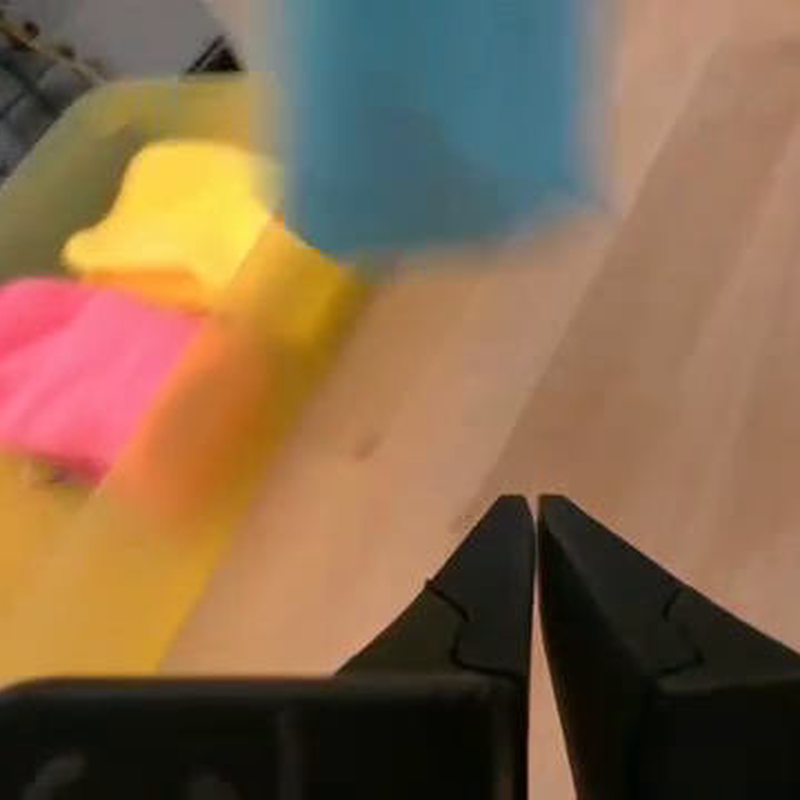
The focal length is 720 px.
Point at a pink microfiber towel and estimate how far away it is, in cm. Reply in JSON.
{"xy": [70, 347], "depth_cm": 30.9}
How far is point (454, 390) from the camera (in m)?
0.275
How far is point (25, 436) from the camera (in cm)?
28.9
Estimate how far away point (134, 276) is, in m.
0.319
